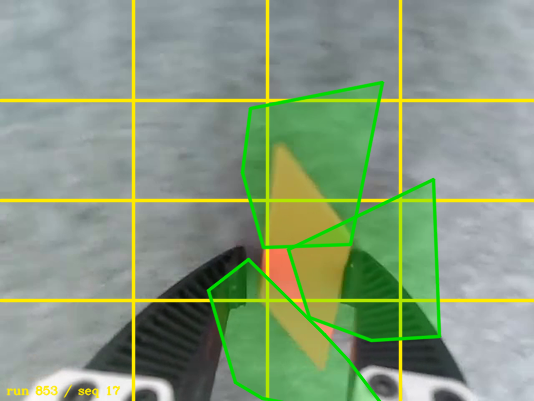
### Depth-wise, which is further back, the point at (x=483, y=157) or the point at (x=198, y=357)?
point at (x=483, y=157)

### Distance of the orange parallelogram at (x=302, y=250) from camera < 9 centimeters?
Nope.

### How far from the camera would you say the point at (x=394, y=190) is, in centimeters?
12.3

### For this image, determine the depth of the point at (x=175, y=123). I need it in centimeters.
11.3

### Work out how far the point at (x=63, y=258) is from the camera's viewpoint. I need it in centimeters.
12.4

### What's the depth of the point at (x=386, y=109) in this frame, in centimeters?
11.5

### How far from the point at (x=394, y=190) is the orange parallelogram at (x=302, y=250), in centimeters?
3.6

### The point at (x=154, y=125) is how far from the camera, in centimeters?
11.3

